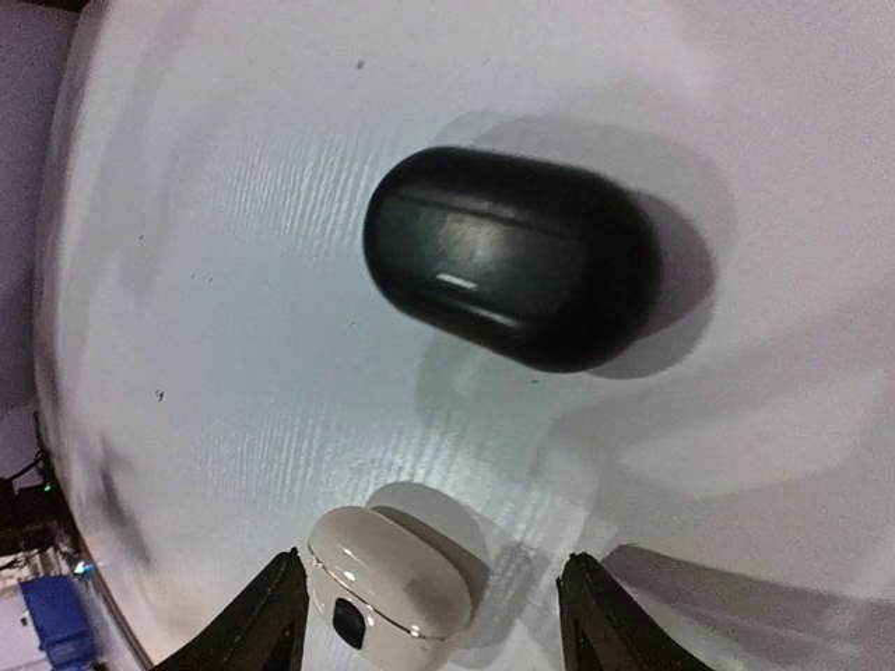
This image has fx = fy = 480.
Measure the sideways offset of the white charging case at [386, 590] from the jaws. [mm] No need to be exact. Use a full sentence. Relative to the jaws, the side-to-side position of the white charging case is 12 mm to the left.
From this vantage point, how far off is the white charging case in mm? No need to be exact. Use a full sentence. The image puts the white charging case at a depth of 106 mm.
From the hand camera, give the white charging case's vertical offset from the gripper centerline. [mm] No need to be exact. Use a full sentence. In the tool frame, the up-or-down offset from the tool line to the white charging case is 15 mm down.
